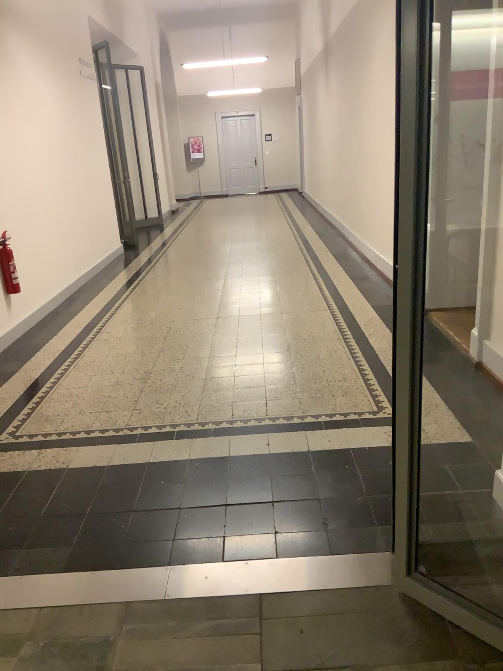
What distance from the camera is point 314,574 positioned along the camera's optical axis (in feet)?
6.37

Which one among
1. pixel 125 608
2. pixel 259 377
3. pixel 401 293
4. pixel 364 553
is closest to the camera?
pixel 401 293

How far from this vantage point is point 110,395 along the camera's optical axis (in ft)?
11.5

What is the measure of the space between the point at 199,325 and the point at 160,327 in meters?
0.34

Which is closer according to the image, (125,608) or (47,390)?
(125,608)

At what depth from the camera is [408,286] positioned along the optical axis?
58.6 inches

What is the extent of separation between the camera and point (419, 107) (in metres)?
1.38

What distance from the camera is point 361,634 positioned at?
1.70 metres

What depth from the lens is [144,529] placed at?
7.33ft

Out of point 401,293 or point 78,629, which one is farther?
point 78,629

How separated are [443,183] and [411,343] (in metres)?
3.32

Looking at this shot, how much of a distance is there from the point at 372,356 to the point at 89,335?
242 cm

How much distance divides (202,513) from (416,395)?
1141 mm

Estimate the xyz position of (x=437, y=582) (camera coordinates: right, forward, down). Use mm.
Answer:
(618, 1837, 838)

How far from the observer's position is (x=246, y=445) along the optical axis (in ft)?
9.30

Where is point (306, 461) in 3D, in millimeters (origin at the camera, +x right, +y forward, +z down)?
(269, 2660, 637)

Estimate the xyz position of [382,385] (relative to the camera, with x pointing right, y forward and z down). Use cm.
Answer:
(81, 340, 35)

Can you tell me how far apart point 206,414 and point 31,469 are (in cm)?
96

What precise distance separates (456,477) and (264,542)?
81 cm

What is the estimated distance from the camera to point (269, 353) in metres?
4.01

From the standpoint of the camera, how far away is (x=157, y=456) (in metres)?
2.80

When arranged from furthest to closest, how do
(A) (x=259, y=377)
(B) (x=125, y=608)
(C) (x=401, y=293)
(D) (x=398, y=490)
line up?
(A) (x=259, y=377) → (B) (x=125, y=608) → (D) (x=398, y=490) → (C) (x=401, y=293)

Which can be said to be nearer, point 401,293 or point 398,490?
point 401,293
